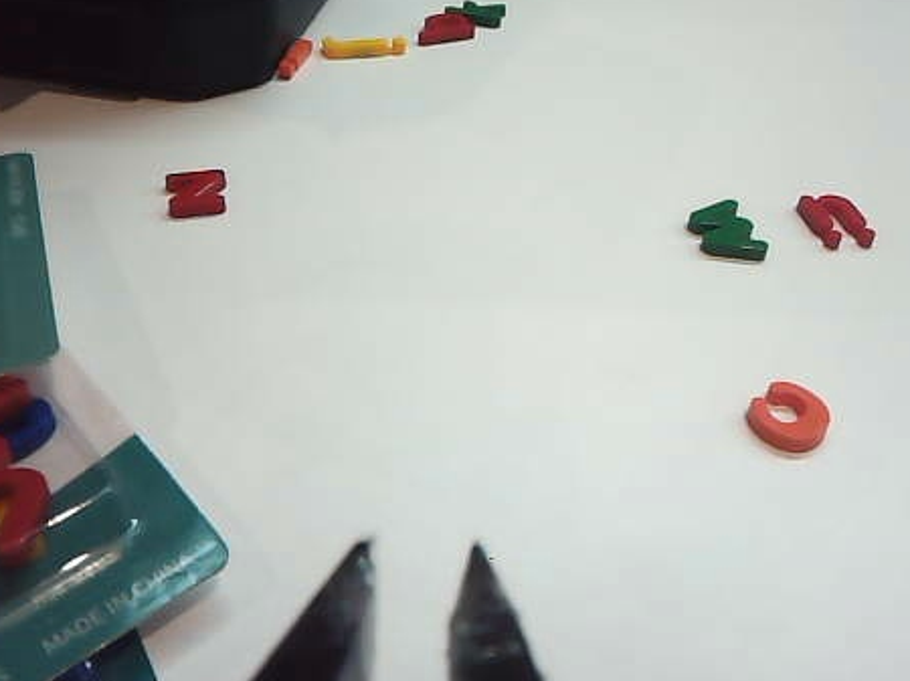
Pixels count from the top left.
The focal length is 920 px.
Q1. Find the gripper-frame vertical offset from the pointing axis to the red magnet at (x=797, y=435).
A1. 11.1 centimeters down.

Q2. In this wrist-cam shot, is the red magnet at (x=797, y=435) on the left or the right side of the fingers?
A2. Right.

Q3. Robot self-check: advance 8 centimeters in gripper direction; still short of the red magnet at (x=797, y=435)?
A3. Yes.

